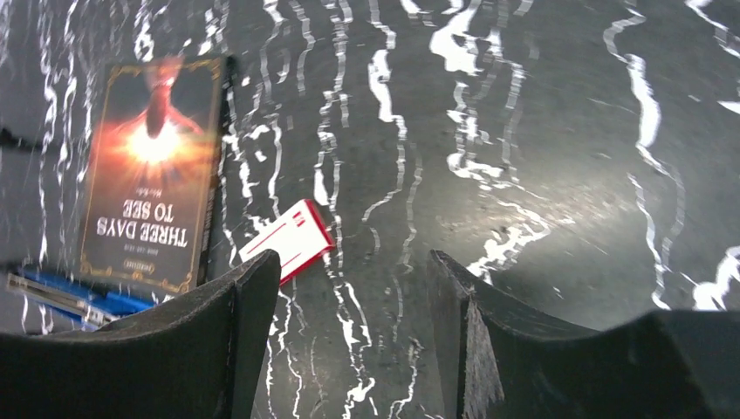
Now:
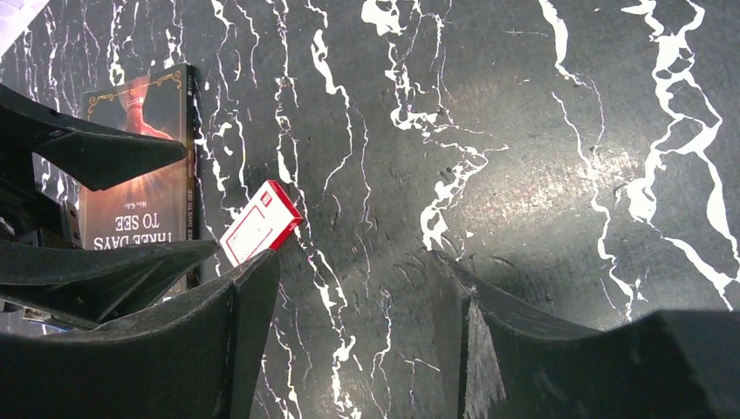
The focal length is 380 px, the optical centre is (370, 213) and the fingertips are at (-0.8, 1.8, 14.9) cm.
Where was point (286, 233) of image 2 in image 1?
[315, 258]
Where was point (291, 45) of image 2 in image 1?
[349, 59]
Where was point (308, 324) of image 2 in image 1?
[325, 356]
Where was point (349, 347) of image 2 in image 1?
[366, 389]
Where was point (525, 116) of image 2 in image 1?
[596, 193]
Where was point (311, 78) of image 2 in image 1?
[365, 100]
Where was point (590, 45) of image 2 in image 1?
[681, 135]
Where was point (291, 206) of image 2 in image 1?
[324, 231]
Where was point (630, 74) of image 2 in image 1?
[720, 175]
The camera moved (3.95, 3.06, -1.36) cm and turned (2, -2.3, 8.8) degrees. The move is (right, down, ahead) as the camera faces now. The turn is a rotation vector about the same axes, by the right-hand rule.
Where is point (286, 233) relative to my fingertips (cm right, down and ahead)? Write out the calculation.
Same point in image 1: (315, 258)
Lens distortion: small
With the camera's turn undone = (315, 258) rotated by (-2, 2.3, -8.8) degrees = (339, 278)
Disparity in x = 339 − 286 = 53 px
Pixels from centre = 339 − 370 = -31 px
Depth = (focal length × move right − pixels from centre × move ahead) ÷ disparity = (380 × 3.95 − (-31) × (-1.36)) ÷ 53 = (1501 − 42.16) ÷ 53 = 1458.84 ÷ 53 = 27.5 cm
Right of the camera = (x − centre x) × depth ÷ focal length = (286 − 370) × 27.5 ÷ 380 = -6.1 cm
Down from the camera = (y − centre y) × depth ÷ focal length = (233 − 213) × 27.5 ÷ 380 = 1.4 cm
From the fingertips = (right, down, depth) − fingertips = (-6.1, 1.4, 27.5) − (-0.8, 1.8, 14.9) = (-5.3, -0.4, 12.6) cm
Between the fingers? no
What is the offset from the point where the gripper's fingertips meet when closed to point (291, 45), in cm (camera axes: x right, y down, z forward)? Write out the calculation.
Same point in image 1: (349, 59)
Lens distortion: small
With the camera's turn undone = (349, 59) rotated by (-2, 2.3, -8.8) degrees = (342, 78)
Disparity in x = 342 − 291 = 51 px
Pixels from centre = 342 − 370 = -28 px
Depth = (focal length × move right − pixels from centre × move ahead) ÷ disparity = (380 × 3.95 − (-28) × (-1.36)) ÷ 51 = (1501 − 38.08) ÷ 51 = 1462.92 ÷ 51 = 28.7 cm
Right of the camera = (x − centre x) × depth ÷ focal length = (291 − 370) × 28.7 ÷ 380 = -6.0 cm
Down from the camera = (y − centre y) × depth ÷ focal length = (45 − 213) × 28.7 ÷ 380 = -12.7 cm
From the fingertips = (right, down, depth) − fingertips = (-6.0, -12.7, 28.7) − (-0.8, 1.8, 14.9) = (-5.2, -14.5, 13.8) cm
Between the fingers? no
